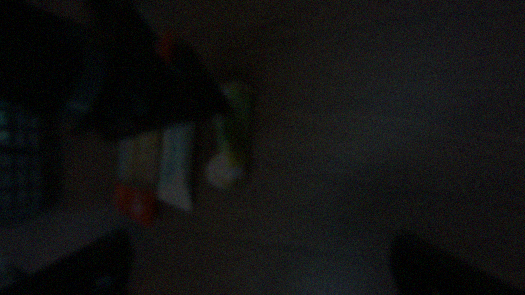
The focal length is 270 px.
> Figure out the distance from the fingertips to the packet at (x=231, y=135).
approximately 249 millimeters
